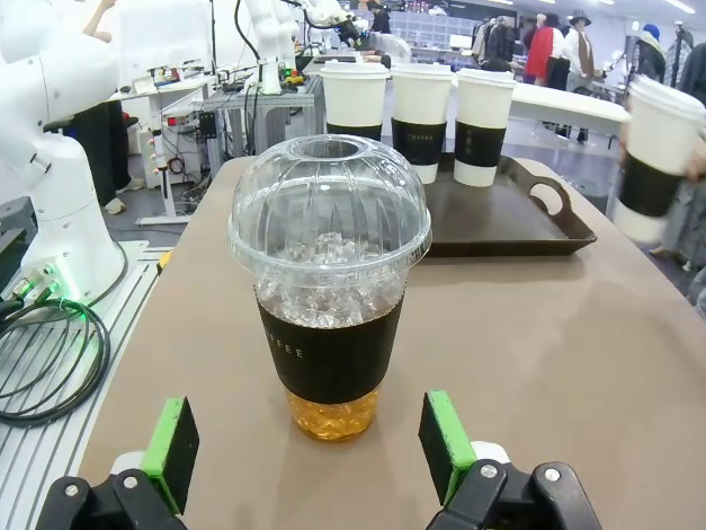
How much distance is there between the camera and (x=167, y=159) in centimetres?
258.4

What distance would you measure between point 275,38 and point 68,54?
1.848 metres

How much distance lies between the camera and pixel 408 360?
0.305 m

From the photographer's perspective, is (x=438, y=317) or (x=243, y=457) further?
(x=438, y=317)

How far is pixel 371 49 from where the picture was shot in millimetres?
2326

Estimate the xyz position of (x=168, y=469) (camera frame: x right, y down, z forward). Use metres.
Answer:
(-0.055, 0.061, 0.102)

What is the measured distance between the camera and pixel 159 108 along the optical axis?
6.284 ft

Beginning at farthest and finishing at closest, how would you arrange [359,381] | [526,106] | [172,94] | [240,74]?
[240,74] > [172,94] > [526,106] > [359,381]

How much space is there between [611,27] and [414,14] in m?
3.161

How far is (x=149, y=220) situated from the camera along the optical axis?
228.1cm

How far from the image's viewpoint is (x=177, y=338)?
1.038 ft

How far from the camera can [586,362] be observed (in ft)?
0.980

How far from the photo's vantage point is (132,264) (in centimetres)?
64.1

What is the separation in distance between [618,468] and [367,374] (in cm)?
19.3

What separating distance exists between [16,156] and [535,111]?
5.884 ft

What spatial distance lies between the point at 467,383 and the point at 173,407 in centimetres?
22.1

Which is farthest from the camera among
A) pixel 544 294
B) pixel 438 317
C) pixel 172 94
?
pixel 172 94

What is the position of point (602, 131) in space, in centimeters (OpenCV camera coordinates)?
(120.6, -65.2, 163.9)

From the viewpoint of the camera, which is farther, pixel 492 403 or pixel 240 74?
pixel 240 74

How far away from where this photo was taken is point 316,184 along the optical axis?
155 millimetres

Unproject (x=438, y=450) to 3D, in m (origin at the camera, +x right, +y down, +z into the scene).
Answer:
(0.028, 0.060, 0.121)

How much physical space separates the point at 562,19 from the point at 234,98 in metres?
5.307

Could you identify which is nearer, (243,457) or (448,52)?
(243,457)
